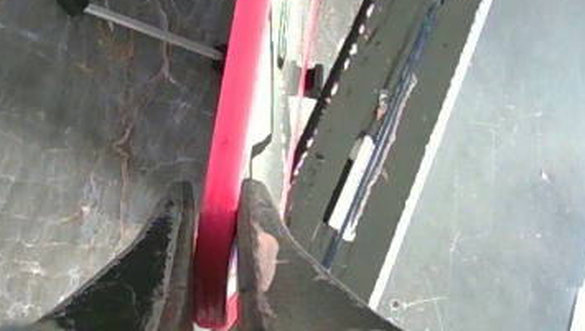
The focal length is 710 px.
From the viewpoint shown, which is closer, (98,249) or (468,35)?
(98,249)

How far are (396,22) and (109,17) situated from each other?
245 mm

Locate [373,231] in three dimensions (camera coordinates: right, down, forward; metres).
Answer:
(0.054, 0.044, 0.504)

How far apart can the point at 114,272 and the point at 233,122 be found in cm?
3.9

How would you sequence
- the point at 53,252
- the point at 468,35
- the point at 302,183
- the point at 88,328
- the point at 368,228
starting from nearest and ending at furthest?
the point at 88,328 < the point at 53,252 < the point at 302,183 < the point at 368,228 < the point at 468,35

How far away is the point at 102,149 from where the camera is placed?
1.101 feet

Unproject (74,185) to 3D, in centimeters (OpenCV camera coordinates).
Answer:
(-10.2, 0.9, 32.6)

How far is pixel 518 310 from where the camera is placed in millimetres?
685

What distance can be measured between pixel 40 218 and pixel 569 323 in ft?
2.067

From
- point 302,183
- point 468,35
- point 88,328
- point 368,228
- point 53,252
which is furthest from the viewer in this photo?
point 468,35

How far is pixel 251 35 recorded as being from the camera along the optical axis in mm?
126

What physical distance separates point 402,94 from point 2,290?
31.7 centimetres

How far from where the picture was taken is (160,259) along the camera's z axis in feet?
0.331

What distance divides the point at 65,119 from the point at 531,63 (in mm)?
491

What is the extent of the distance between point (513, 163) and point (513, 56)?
0.096 metres

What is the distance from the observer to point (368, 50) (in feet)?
1.610

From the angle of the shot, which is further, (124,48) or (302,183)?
(302,183)

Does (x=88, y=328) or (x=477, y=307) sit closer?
(x=88, y=328)

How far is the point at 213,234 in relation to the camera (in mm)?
113

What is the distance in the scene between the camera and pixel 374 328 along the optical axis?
0.085 metres

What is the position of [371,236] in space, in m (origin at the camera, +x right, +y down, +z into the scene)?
(0.053, 0.048, 0.502)

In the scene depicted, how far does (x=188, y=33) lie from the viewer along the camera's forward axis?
370 millimetres

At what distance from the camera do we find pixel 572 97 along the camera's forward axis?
760mm
